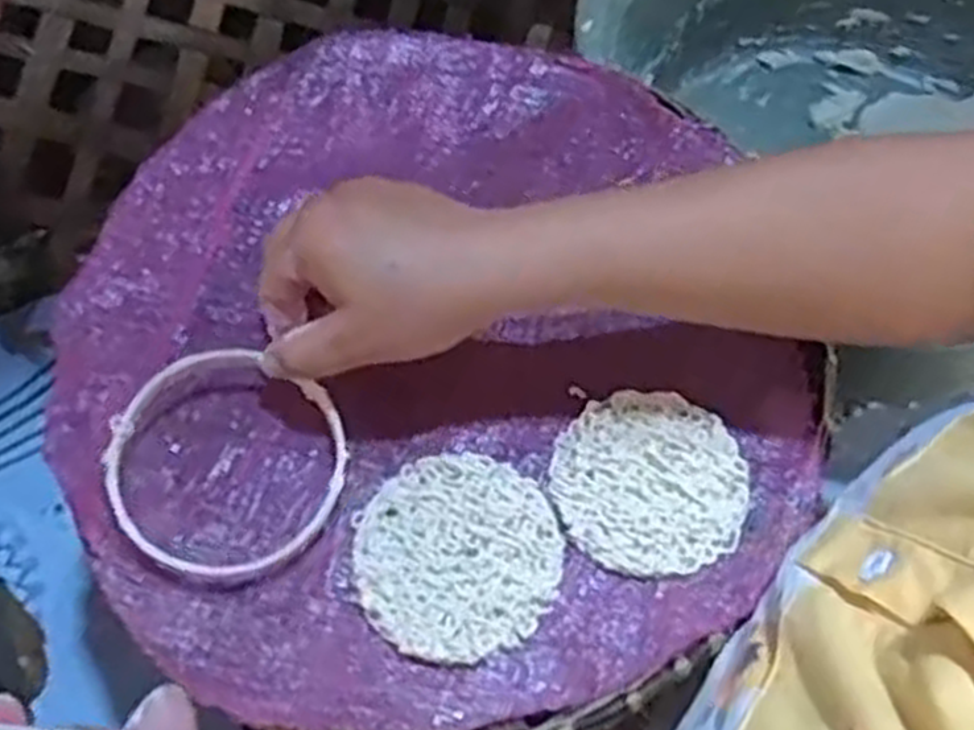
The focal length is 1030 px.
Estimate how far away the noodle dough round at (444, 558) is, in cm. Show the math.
Opposite edges: (349, 558), (565, 558)
Physical size ~ 8.5 cm
Apparent size = 565 - 349 = 216 px
Depth = focal length * physical size / apparent size = 1030 * 8.5 / 216 = 40.5 cm
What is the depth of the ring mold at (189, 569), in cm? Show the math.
Opposite edges: (100, 461), (349, 461)
Physical size ~ 9.8 cm
Apparent size = 349 - 100 = 249 px
Depth = focal length * physical size / apparent size = 1030 * 9.8 / 249 = 40.5 cm
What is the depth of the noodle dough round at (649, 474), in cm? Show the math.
Opposite edges: (546, 485), (750, 485)
Physical size ~ 8.4 cm
Apparent size = 750 - 546 = 204 px
Depth = focal length * physical size / apparent size = 1030 * 8.4 / 204 = 42.4 cm
